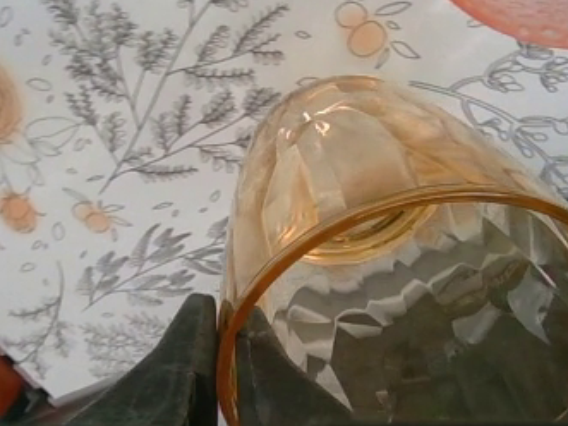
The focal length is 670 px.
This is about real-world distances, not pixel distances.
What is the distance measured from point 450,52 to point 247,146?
0.263ft

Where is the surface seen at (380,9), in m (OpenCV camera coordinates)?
(0.031, -0.066, 0.225)

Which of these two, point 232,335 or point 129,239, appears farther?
point 129,239

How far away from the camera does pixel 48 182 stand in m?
0.28

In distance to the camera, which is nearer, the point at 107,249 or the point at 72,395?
the point at 107,249

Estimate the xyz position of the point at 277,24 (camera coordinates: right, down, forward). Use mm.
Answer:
(-3, -64, 232)

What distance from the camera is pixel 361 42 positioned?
0.23 metres

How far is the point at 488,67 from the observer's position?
0.23 meters

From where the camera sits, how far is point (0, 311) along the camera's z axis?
0.33 metres

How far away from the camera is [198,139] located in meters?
0.26

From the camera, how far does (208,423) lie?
100 mm

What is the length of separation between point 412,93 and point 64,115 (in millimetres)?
135

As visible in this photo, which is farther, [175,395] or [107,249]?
[107,249]

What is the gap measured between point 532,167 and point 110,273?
7.26 inches

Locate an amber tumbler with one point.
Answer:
(416, 229)

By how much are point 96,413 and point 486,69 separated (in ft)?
0.62

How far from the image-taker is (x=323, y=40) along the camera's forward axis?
0.765ft

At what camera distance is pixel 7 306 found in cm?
33.1
